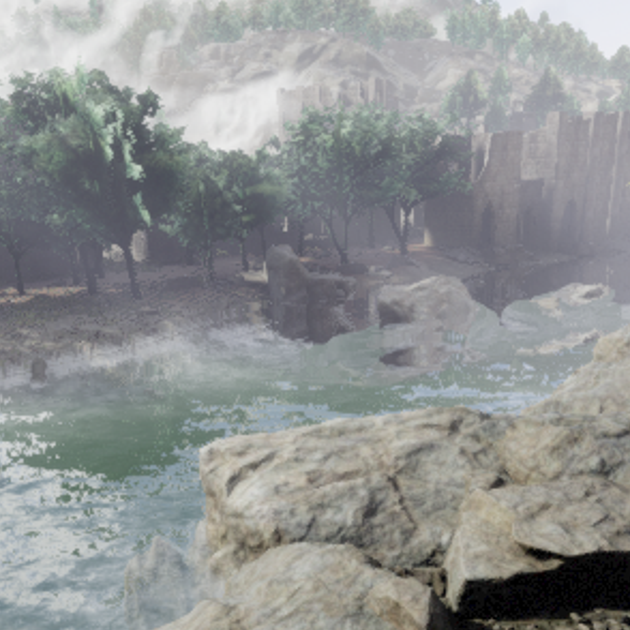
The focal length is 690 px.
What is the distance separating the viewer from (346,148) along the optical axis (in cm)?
5327

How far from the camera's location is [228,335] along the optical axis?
37.5 meters

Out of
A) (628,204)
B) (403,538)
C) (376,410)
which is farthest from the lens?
(628,204)

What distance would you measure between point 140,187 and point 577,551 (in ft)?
112

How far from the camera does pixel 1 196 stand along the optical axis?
37.2m

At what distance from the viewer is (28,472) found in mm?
20711

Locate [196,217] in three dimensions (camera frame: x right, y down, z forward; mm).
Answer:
(-7959, -6154, 45566)

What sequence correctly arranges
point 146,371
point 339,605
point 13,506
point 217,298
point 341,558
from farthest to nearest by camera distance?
point 217,298 > point 146,371 > point 13,506 > point 341,558 > point 339,605

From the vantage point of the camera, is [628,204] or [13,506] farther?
[628,204]

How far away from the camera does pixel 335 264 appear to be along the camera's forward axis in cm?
5731

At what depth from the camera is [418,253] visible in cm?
6384

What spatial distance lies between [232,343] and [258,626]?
27452 millimetres

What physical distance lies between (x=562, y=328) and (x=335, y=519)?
34308 mm

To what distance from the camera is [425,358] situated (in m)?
35.9

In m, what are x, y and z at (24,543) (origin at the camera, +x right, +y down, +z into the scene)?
(-7.42, 5.81, 16.23)

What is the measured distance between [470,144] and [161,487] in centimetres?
5863

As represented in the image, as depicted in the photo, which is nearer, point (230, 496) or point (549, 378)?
point (230, 496)

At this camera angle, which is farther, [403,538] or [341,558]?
[403,538]

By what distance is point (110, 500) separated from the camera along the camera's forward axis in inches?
748

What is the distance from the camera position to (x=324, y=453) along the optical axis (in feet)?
46.4

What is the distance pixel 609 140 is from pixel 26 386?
6550 centimetres

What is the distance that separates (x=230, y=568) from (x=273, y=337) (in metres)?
26.1

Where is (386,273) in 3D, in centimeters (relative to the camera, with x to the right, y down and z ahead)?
(537, -297, 5572)
